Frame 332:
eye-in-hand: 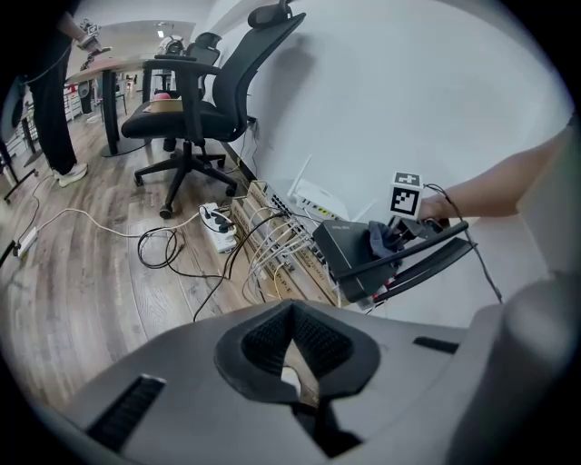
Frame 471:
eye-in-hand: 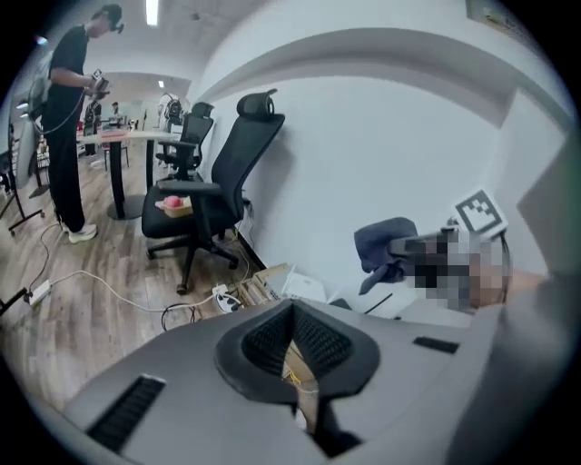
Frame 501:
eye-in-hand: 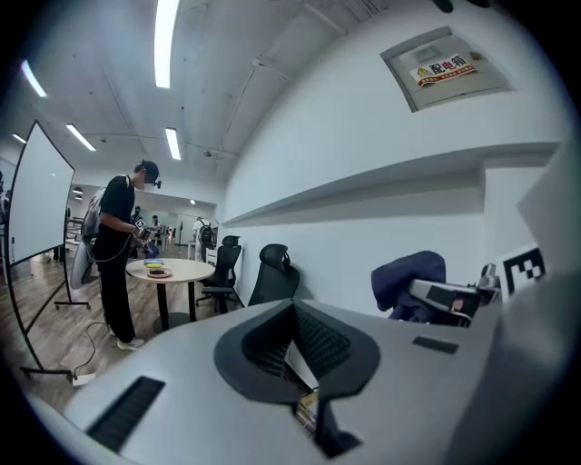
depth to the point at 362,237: 66.0 cm
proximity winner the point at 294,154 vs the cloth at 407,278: the cloth at 407,278
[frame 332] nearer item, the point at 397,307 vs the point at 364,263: the point at 364,263
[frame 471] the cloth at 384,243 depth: 23.0 cm
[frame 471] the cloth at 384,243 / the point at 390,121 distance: 50.8 cm
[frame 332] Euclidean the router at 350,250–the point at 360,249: 4.3 cm
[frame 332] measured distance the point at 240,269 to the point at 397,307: 59.4 cm
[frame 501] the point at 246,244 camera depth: 213.7 cm
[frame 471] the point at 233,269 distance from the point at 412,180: 115.1 cm
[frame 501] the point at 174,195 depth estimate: 328.1 cm
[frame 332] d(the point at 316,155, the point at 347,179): 17.9 cm
